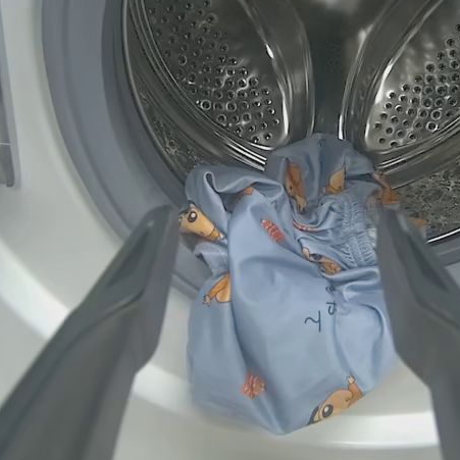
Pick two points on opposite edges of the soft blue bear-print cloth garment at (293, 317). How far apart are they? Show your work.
Real size ≈ 19.1 cm
Edges: (284, 146), (299, 428)
Size in the image = √((299 - 284)² + (428 - 146)²) = 282 px
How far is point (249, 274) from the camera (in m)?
0.301
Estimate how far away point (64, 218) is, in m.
0.290
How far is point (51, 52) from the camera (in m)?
0.237
